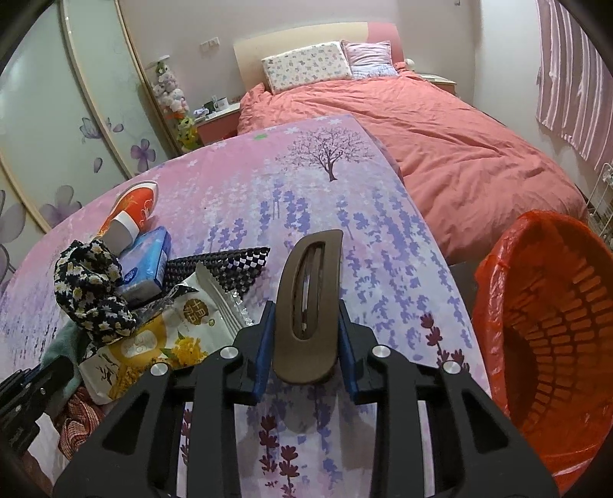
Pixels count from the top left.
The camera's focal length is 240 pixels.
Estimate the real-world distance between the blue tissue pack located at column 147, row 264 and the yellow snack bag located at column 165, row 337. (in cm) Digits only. 5.7
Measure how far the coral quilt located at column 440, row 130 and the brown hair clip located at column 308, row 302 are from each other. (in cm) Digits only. 101.8
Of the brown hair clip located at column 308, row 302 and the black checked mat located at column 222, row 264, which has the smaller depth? brown hair clip
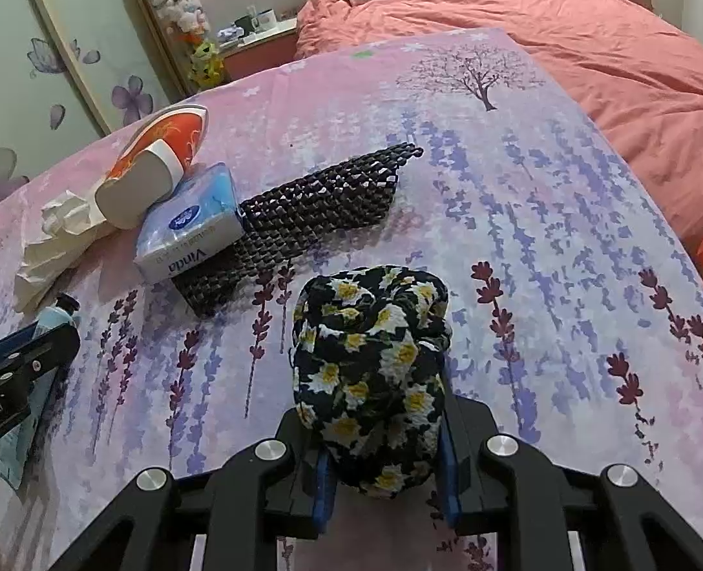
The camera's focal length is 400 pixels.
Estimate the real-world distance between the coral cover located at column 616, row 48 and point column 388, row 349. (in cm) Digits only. 120.2
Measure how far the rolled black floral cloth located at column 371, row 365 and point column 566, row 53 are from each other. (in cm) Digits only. 109.4
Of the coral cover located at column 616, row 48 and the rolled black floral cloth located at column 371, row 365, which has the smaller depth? rolled black floral cloth
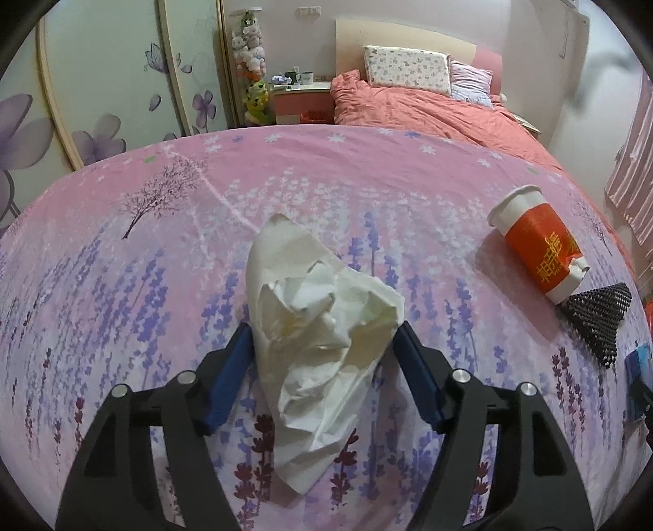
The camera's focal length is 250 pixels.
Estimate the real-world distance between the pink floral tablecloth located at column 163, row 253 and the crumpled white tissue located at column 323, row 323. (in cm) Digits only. 13.7
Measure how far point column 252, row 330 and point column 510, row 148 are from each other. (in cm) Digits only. 145.6
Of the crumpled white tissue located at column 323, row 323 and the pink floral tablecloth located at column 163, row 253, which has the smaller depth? crumpled white tissue
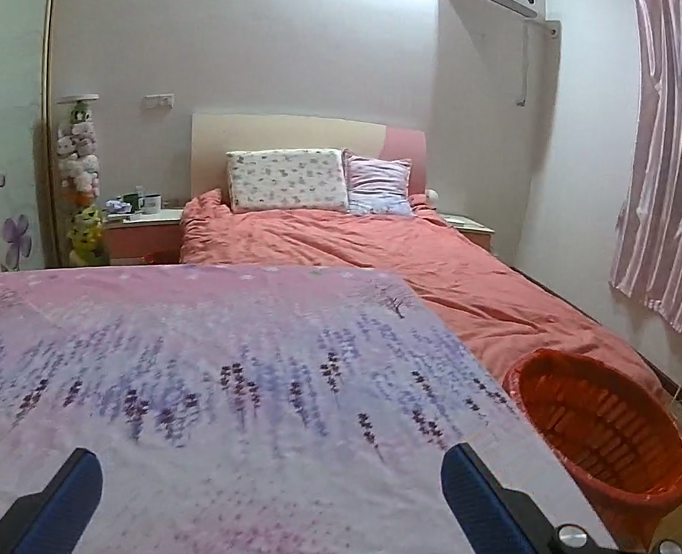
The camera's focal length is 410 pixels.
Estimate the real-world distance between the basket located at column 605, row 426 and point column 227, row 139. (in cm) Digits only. 222.3
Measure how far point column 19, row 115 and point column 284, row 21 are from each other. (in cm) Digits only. 156.7
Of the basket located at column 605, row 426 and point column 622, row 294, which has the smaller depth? basket located at column 605, row 426
